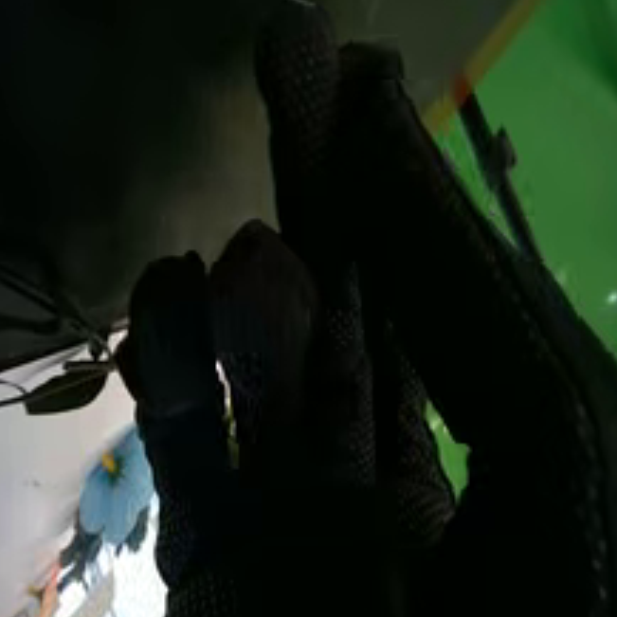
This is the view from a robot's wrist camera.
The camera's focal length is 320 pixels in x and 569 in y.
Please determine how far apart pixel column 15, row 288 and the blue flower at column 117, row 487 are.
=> 14.8 cm
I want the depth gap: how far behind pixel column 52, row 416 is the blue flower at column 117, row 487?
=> 7.5 cm
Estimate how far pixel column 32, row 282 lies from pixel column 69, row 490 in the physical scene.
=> 13.7 cm
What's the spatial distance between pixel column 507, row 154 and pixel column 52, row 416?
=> 45.1 cm
